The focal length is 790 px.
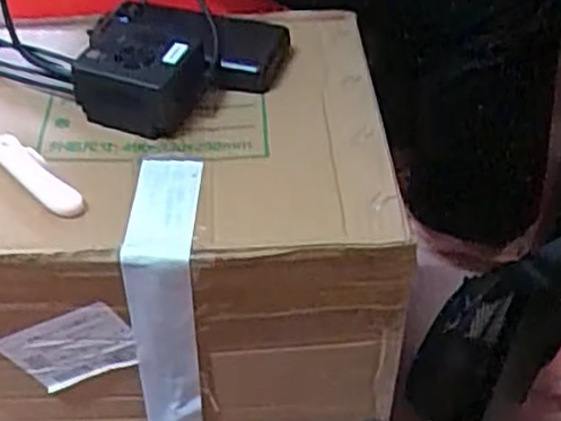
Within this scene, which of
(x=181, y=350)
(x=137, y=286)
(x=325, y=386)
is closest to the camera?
(x=137, y=286)

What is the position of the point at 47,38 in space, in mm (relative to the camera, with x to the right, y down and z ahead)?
(-186, -137, 629)

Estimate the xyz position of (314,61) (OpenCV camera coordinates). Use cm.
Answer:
(2.9, -12.9, 68.9)

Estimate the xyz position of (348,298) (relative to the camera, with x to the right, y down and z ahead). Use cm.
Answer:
(4.6, 6.0, 53.5)

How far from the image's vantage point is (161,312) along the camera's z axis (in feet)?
1.710

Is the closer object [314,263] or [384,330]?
[314,263]

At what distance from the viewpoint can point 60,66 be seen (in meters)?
0.581

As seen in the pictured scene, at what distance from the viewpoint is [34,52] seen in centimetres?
59.6

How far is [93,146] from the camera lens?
1.817 feet

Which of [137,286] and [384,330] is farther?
[384,330]

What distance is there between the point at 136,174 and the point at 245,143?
0.080 metres

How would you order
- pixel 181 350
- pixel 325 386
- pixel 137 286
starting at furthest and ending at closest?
1. pixel 325 386
2. pixel 181 350
3. pixel 137 286

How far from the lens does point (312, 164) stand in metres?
0.549

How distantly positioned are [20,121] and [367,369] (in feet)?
1.041

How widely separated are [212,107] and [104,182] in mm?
104

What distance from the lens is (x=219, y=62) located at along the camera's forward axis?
0.596 m

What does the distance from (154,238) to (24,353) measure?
0.145 metres

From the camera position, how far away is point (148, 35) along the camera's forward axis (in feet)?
1.875

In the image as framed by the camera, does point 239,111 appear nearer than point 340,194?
No

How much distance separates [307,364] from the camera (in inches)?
23.13

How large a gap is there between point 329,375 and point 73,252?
0.745ft

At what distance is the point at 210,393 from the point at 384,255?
19.0 centimetres

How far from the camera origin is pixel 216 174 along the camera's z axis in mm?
562
